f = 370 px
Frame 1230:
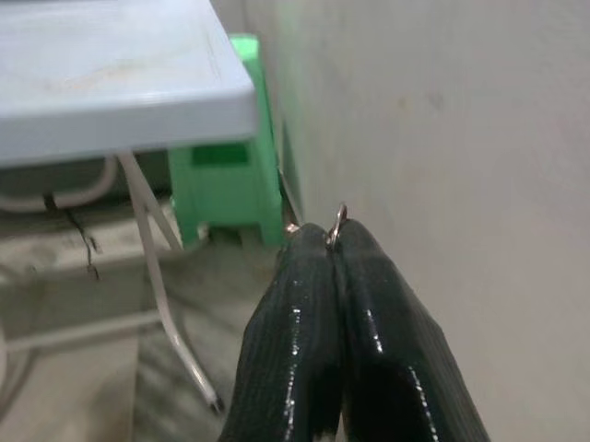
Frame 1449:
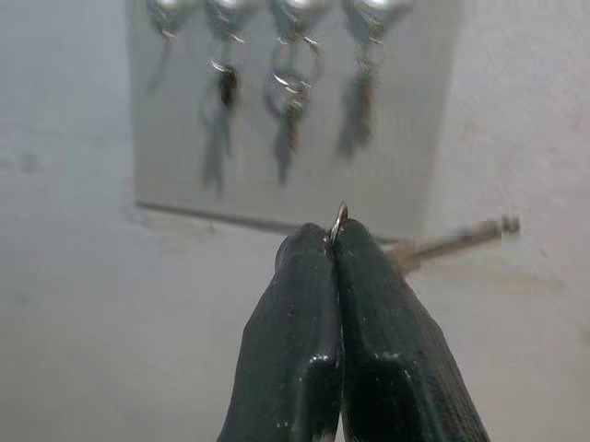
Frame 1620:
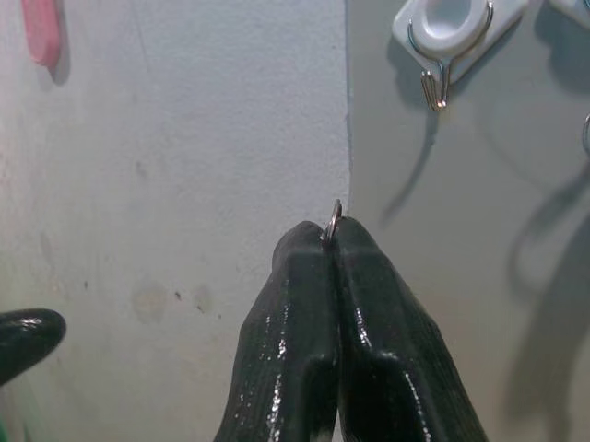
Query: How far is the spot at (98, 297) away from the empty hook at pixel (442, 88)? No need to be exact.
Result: 465 mm
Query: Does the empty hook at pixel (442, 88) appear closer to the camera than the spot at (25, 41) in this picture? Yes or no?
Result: Yes
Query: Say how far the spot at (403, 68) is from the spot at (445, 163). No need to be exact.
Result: 44 mm
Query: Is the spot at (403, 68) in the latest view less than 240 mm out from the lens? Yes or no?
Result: Yes
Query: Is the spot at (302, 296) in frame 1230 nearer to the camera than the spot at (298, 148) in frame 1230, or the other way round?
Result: The spot at (302, 296) in frame 1230
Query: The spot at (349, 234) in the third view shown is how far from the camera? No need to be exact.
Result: 83 mm
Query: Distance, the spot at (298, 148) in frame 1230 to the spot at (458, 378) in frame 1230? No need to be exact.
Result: 972 mm
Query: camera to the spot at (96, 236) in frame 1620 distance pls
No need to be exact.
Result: 440 mm
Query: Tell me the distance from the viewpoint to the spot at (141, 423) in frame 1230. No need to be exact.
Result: 811 mm
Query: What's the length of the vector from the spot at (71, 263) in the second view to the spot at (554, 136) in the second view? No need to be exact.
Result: 507 mm
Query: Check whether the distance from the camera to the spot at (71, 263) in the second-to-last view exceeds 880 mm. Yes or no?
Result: No
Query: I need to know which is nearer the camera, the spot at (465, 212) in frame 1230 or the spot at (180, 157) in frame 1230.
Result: The spot at (465, 212) in frame 1230
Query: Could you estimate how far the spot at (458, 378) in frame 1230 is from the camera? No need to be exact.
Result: 61 mm
